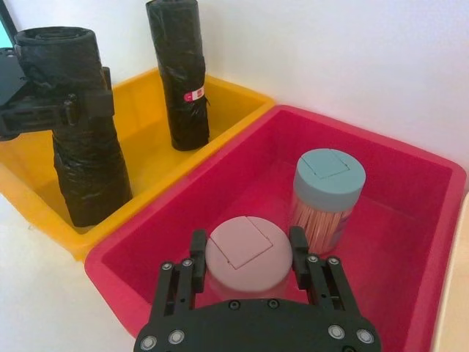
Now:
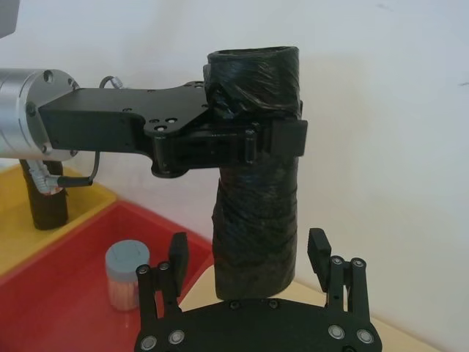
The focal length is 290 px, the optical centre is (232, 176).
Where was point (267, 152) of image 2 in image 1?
moved
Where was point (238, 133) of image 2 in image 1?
moved
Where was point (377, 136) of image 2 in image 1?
out of view
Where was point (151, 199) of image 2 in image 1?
[330, 97]
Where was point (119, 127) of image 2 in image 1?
out of view
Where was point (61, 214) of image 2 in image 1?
[203, 130]
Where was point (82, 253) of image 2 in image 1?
[242, 175]
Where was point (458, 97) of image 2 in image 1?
out of view
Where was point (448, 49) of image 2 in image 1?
out of view
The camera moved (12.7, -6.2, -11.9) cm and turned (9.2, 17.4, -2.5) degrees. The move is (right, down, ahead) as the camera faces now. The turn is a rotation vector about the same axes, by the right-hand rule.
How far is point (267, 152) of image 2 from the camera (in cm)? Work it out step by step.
In image 1: it moved, so can't triangulate
Depth ≈ 15.2 cm
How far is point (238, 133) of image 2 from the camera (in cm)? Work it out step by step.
In image 1: it moved, so can't triangulate
Depth ≈ 13.6 cm
